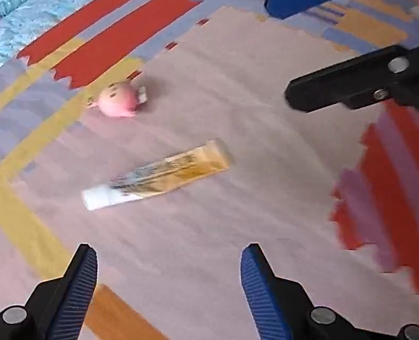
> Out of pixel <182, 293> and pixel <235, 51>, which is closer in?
Pixel <182, 293>.
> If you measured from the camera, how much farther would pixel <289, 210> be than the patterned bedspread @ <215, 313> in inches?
1.3 inches.
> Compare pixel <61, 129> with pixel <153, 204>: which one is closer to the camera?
Pixel <153, 204>.
